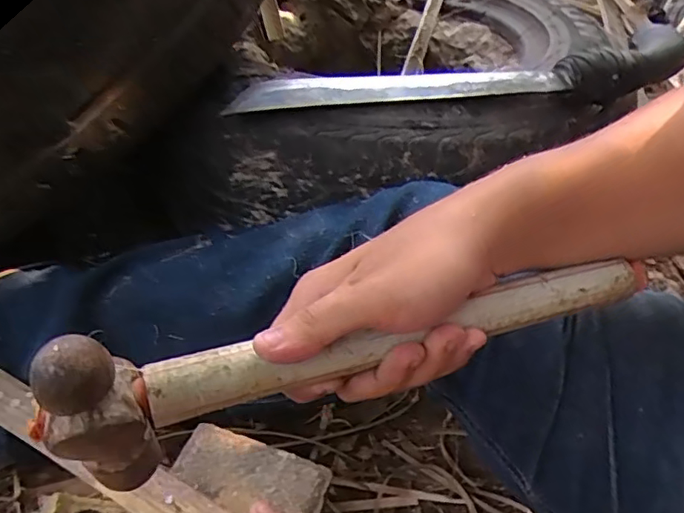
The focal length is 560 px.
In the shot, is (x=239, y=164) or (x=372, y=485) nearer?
(x=372, y=485)

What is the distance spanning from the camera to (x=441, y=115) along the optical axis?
45.1 cm

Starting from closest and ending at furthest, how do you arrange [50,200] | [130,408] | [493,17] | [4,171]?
1. [130,408]
2. [4,171]
3. [50,200]
4. [493,17]

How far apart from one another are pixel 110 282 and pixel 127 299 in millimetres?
21

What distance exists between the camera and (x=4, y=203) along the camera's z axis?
404 mm

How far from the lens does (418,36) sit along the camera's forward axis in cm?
78.4

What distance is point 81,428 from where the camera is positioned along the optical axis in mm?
203

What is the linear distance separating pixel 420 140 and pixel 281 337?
263 millimetres

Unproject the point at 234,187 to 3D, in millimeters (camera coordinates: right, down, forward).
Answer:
(-93, -60, 485)

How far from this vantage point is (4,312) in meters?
0.403

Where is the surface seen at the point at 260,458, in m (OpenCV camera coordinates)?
(-0.054, 0.133, 0.367)

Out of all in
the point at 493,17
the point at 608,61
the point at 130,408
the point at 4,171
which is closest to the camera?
the point at 130,408

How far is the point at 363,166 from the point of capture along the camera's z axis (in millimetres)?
441

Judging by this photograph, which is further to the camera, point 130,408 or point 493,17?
point 493,17

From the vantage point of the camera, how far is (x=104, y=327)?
1.288ft

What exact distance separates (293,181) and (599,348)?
0.259m

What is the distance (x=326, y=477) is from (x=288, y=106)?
0.281m

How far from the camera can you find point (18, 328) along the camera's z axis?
1.291 ft

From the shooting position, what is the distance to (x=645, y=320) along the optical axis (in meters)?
0.340

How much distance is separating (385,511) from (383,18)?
672 mm

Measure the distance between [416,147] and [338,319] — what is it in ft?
0.815

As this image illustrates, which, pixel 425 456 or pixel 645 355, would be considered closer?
pixel 645 355

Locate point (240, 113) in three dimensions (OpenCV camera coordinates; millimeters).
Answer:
(-81, -114, 446)
